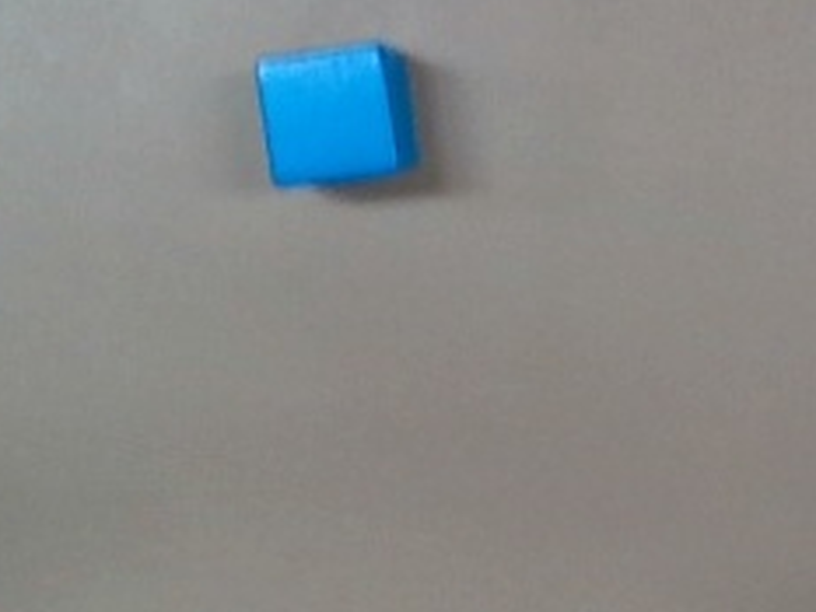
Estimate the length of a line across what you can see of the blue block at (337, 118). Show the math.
Physical span ≈ 4.9 cm
Edges: (330, 50), (345, 179)
Apparent span = sqrt((345 - 330)^2 + (179 - 50)^2) = 130 px
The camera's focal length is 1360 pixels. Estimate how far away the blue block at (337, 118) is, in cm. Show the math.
Depth = focal length * physical span / apparent span = 1360 * 4.9 / 130 = 51.3 cm
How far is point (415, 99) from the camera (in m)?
0.554
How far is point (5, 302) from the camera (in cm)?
57.2
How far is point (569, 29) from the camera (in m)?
0.549
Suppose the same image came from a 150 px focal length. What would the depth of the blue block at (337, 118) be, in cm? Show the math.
Depth = focal length * physical span / apparent span = 150 * 4.9 / 130 = 5.7 cm
